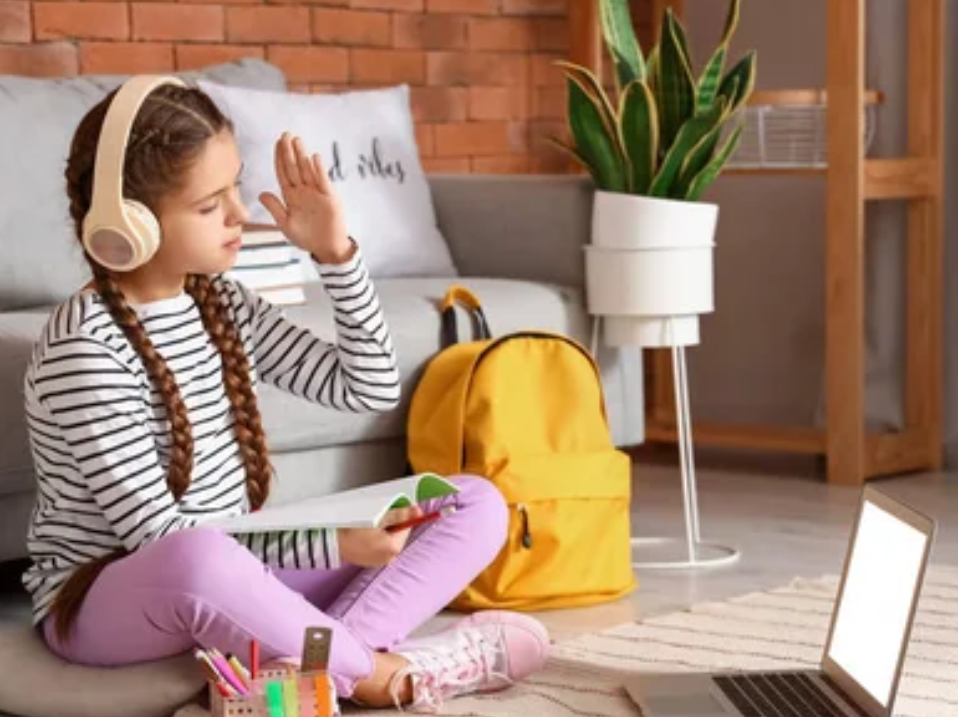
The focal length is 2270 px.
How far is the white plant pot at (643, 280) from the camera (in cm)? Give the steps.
Edges: (653, 197), (654, 349)
True span ~ 24.0 cm
Apparent span = sqrt((654 - 653)**2 + (349 - 197)**2) = 152 px
Depth = focal length * true span / apparent span = 2270 * 24.0 / 152 = 358.4 cm
